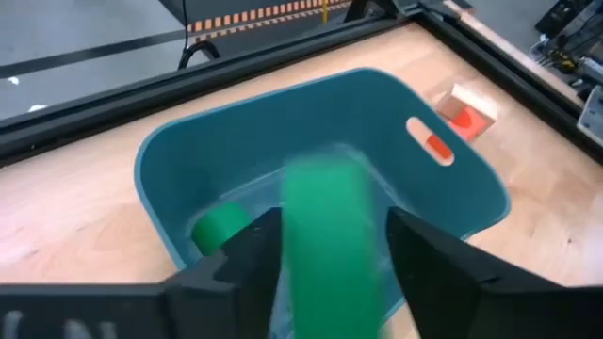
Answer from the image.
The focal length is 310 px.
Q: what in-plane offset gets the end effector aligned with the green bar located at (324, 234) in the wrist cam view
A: 0.3cm left, 0.1cm down
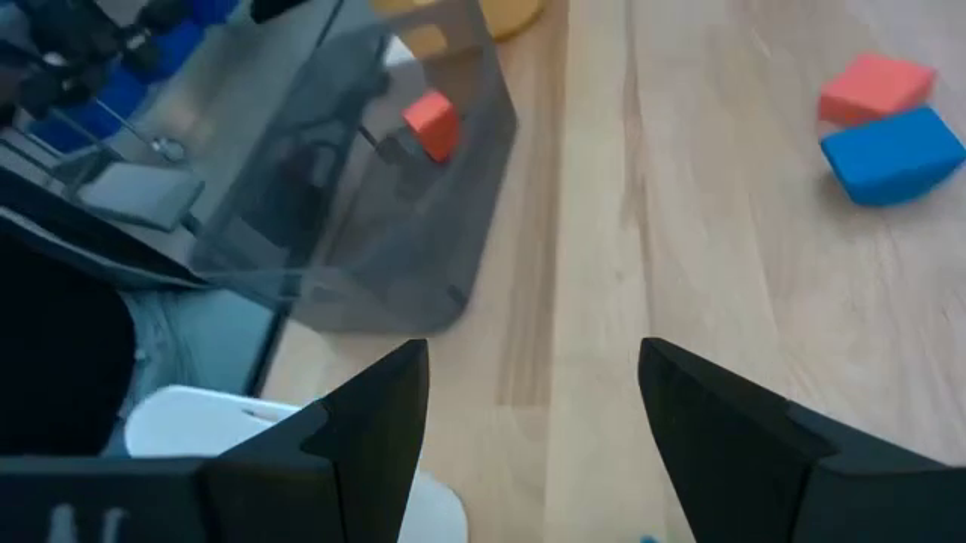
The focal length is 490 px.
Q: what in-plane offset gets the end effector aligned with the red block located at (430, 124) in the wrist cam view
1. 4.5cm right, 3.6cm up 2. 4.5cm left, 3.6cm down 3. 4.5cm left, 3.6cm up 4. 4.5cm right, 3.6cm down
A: 3. 4.5cm left, 3.6cm up
